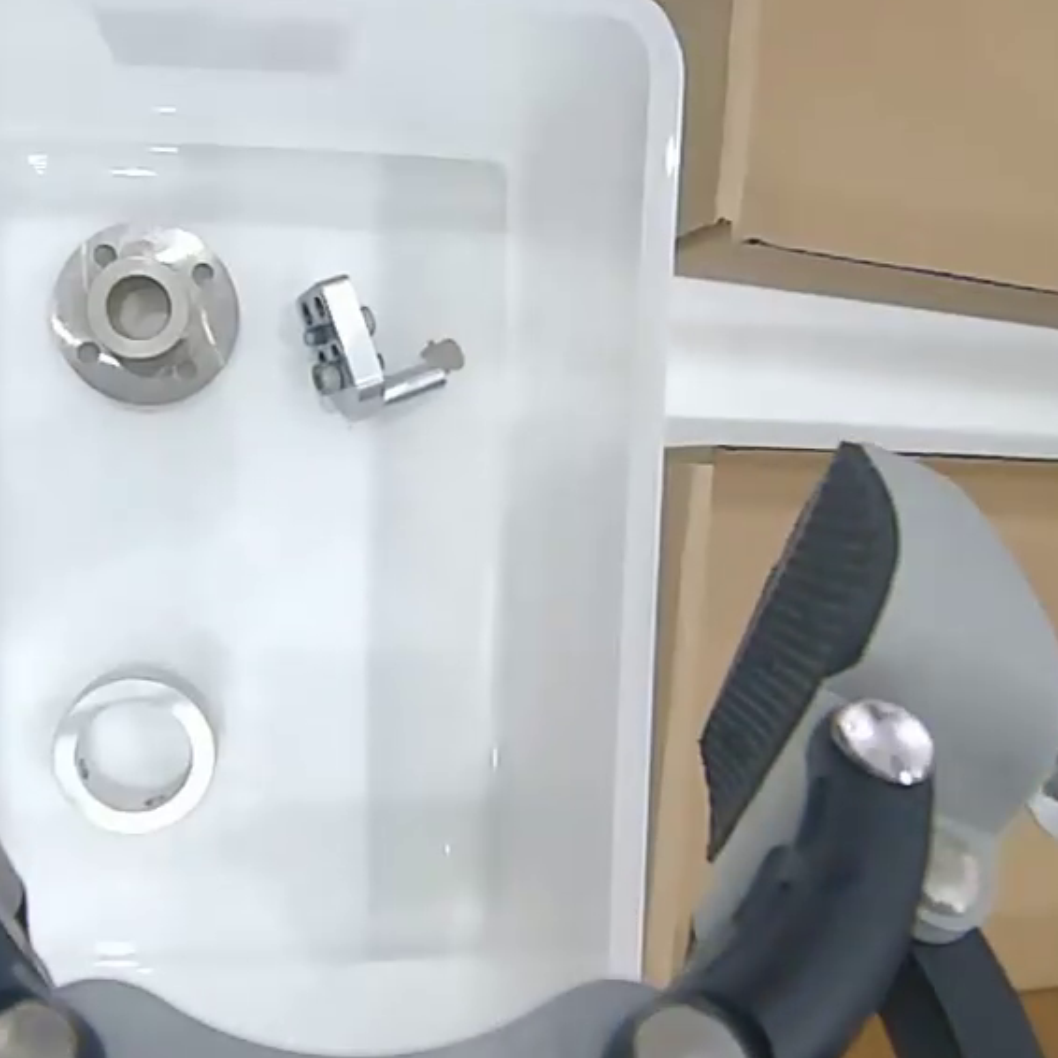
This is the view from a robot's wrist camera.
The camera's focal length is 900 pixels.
The round flange at pixel (x=148, y=318) is approximately 5.7 centimetres in width.
The round flange at pixel (x=148, y=318) appears at a camera distance of 27.7 centimetres.
